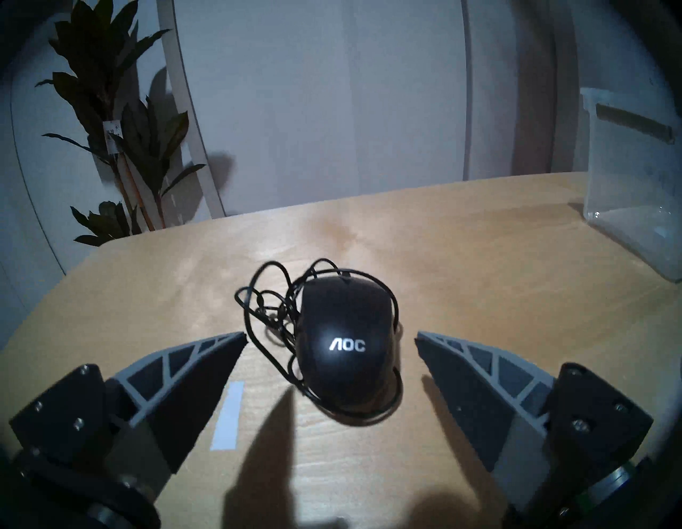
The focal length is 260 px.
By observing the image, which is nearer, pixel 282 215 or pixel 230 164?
pixel 282 215

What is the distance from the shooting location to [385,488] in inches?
3.96

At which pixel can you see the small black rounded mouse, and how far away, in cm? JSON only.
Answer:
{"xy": [345, 343], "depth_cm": 12.1}

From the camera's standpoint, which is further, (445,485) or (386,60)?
(386,60)

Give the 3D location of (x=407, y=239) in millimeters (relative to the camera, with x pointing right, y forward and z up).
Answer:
(81, 289, 27)

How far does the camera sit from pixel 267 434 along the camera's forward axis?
129mm

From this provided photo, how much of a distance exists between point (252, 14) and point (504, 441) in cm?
154.8

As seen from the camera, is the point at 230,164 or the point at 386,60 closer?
the point at 386,60

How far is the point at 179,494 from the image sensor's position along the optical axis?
101 millimetres

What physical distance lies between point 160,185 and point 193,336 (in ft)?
3.604

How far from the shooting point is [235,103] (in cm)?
116.3

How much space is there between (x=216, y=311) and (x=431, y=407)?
18.7 cm

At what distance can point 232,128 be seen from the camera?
121.7 cm

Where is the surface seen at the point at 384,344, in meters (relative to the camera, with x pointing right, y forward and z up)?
(0.024, 0.125, -0.040)

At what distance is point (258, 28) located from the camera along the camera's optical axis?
1.005 meters

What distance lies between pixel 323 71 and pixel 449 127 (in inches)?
25.79

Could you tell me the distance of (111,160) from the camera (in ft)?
2.846

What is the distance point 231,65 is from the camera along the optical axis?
1075mm
